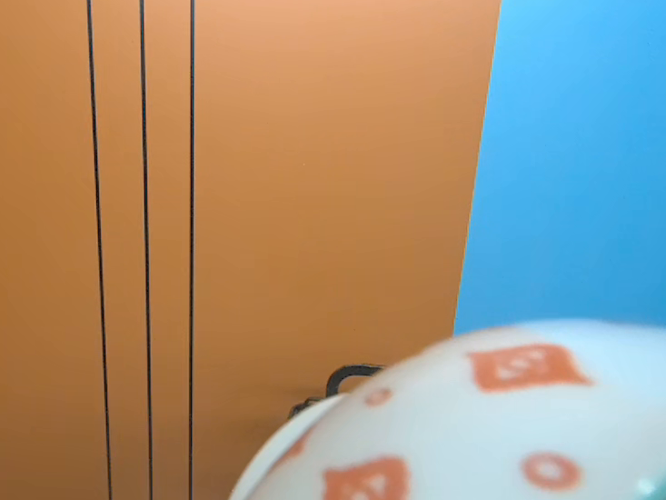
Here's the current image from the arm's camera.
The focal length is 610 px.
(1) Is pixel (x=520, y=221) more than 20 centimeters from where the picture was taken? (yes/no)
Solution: yes
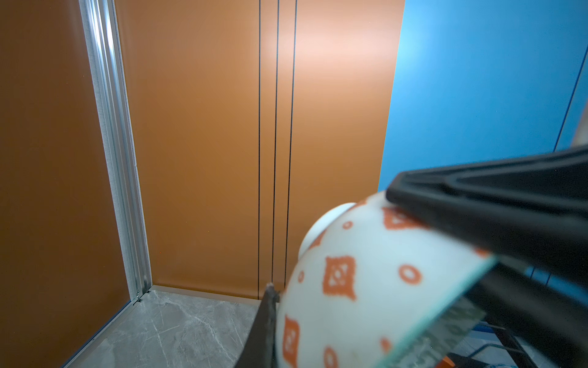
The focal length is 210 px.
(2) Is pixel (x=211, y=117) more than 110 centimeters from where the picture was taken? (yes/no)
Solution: no
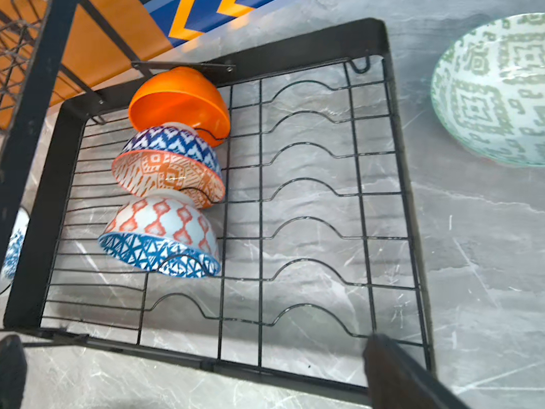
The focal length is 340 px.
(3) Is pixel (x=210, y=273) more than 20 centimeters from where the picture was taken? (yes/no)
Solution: yes
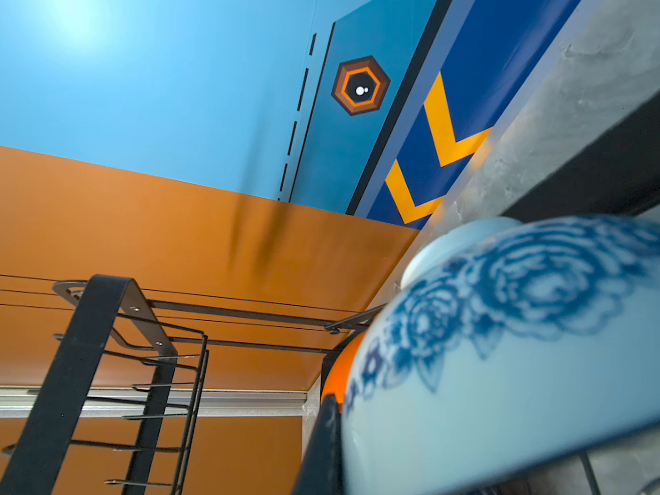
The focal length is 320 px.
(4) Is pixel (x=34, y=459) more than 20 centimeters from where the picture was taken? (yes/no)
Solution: no
